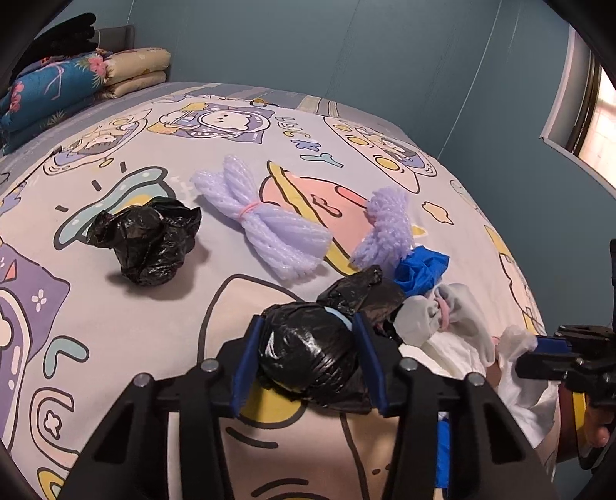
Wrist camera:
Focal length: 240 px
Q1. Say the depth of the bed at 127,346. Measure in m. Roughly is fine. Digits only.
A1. 0.11

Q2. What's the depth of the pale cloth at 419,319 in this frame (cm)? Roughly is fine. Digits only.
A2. 15

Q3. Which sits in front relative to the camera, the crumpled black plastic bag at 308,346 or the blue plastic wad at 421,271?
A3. crumpled black plastic bag

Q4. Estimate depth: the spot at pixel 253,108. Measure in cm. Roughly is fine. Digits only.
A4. 50

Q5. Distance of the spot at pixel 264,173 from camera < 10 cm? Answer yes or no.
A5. No

